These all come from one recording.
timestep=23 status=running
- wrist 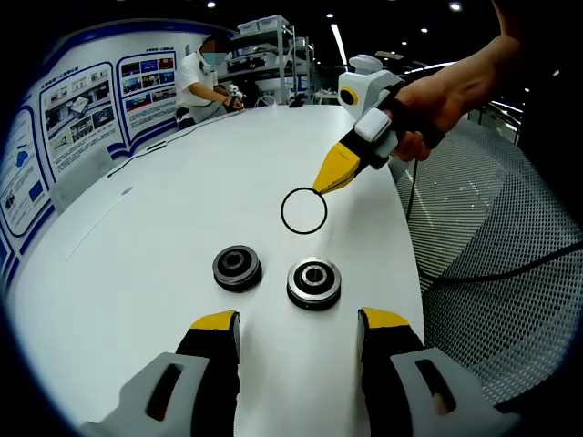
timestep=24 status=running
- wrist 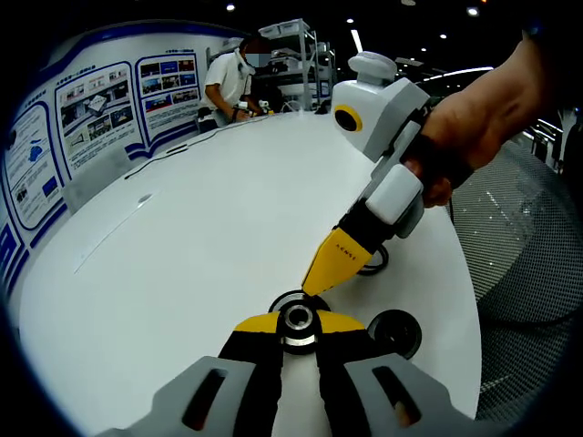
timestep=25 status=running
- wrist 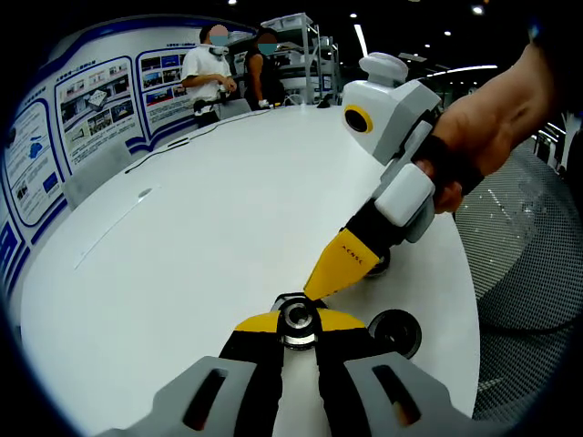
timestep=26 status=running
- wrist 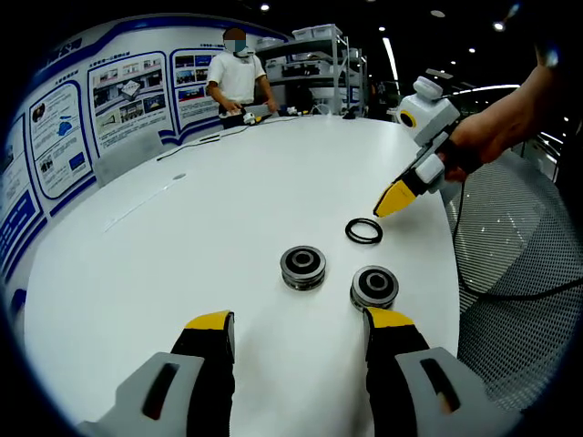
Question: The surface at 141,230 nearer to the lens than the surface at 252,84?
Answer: yes

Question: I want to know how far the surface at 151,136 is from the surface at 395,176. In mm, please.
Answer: 1165

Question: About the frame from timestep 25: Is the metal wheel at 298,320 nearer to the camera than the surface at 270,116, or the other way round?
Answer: metal wheel at 298,320

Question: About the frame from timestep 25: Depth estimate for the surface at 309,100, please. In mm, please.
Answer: 1983

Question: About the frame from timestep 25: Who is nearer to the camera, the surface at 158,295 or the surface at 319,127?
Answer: surface at 158,295

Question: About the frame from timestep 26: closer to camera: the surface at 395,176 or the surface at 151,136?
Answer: surface at 395,176

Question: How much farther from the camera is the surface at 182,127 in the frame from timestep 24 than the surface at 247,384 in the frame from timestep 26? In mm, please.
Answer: 1879

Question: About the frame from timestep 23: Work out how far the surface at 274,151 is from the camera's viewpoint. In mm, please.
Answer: 428

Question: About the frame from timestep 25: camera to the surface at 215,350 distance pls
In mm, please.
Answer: 118

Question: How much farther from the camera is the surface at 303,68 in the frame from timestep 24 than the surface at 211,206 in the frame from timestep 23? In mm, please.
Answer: 1415

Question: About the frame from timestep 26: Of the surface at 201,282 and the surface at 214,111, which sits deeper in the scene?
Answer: surface at 214,111

